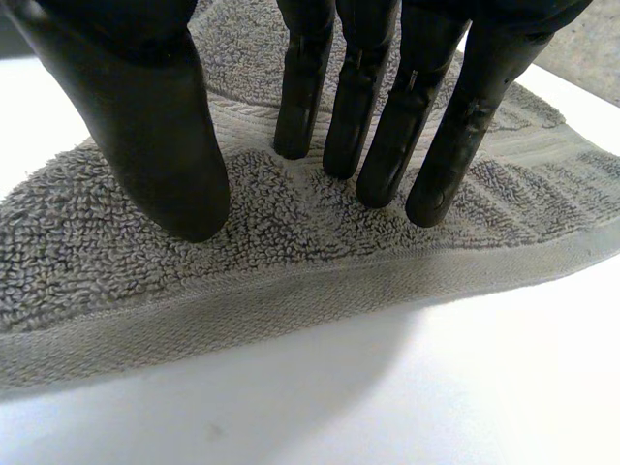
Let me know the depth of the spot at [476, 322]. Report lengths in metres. 0.125 metres
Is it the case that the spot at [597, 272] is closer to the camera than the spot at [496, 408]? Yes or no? no
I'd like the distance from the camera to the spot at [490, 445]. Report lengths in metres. 0.098 metres
